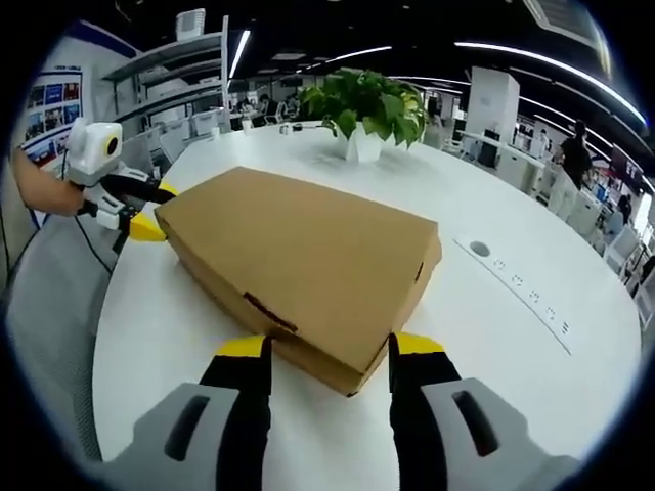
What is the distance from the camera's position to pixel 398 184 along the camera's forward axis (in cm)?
48.7

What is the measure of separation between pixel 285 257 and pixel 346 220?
0.061m

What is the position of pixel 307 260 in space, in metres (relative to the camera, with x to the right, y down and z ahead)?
(-0.014, 0.012, 0.138)

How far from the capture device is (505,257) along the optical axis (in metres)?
0.277

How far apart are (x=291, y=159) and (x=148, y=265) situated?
524mm

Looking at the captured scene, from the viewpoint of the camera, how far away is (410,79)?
15.455 feet

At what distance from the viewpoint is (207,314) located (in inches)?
8.00

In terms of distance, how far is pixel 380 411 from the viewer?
13.2 cm

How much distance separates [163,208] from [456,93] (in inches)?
267.47

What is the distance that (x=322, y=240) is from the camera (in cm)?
15.4

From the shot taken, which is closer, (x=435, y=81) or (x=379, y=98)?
(x=379, y=98)

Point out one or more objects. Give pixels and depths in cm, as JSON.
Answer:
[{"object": "box", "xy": [307, 266], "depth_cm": 13.5}]

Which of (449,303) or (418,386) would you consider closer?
(418,386)

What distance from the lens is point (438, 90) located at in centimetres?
448.0

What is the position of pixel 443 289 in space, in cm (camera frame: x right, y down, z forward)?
(14.1, 5.9, 23.4)

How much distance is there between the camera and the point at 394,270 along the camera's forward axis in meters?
0.130

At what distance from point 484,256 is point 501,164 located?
111.24 inches

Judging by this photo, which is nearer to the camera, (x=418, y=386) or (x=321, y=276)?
(x=418, y=386)
